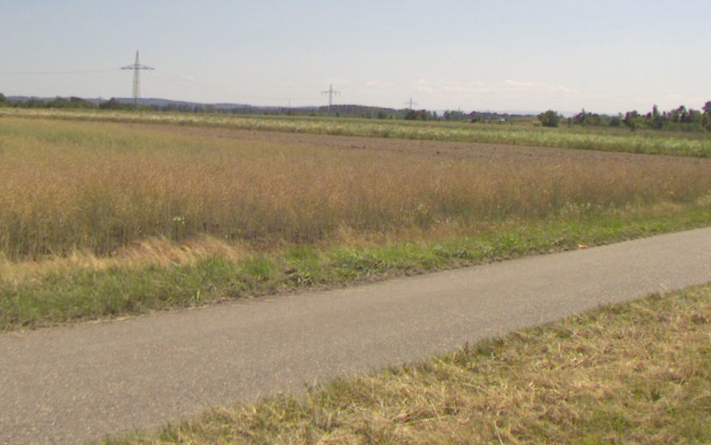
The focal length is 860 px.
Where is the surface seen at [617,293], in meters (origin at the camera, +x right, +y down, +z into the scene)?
(3.01, 0.78, 10.81)

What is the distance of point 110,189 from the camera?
11.1 m

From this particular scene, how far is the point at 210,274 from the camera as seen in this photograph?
9.63 metres

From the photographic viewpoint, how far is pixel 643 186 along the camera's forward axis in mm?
20932

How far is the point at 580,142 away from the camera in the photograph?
249 feet

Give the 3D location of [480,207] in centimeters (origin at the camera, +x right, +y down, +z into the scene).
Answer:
(219, -29, 1606)

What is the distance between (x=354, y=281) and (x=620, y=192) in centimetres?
1155

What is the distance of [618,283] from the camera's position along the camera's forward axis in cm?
1165

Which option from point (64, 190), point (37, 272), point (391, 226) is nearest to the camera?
point (37, 272)

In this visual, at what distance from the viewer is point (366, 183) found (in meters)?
14.3

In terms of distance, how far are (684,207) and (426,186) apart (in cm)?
820

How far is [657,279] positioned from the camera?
12105 millimetres

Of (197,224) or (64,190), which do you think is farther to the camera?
(197,224)

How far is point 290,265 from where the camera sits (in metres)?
10.7

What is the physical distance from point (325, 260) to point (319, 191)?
213 centimetres

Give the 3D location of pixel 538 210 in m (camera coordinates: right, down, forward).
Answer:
(3.39, -0.25, 17.06)

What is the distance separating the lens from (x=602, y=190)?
1950 centimetres

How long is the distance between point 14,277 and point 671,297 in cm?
689

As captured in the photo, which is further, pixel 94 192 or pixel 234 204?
pixel 234 204

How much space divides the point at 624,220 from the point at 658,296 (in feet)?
27.0

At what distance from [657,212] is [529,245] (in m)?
6.62

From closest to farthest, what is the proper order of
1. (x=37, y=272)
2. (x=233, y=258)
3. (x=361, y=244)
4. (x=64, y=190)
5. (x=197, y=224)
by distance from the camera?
(x=37, y=272), (x=64, y=190), (x=233, y=258), (x=197, y=224), (x=361, y=244)

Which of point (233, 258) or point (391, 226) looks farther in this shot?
point (391, 226)
